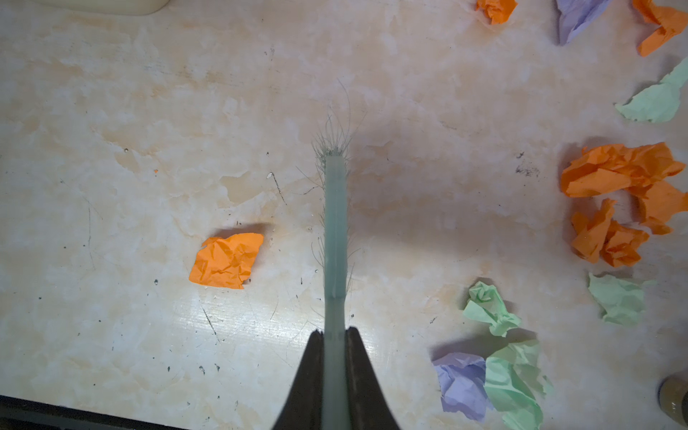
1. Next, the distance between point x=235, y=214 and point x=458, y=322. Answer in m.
Straight line: 0.244 metres.
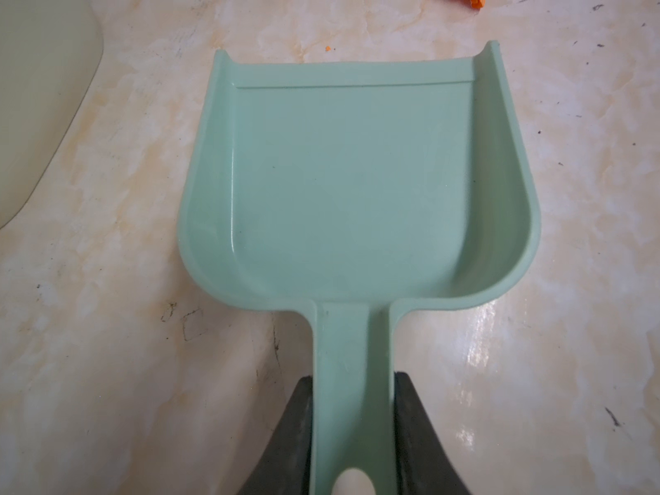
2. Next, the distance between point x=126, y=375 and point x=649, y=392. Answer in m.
Straight line: 0.251 metres.
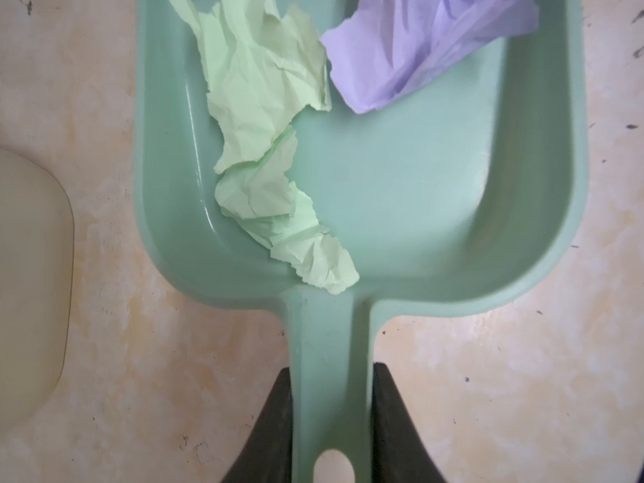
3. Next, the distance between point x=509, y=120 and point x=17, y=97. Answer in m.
Straight line: 0.305 metres.
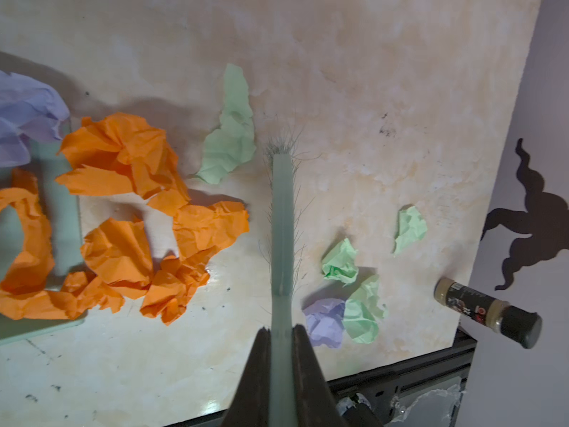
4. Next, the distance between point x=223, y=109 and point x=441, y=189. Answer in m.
Straight line: 0.308 metres.
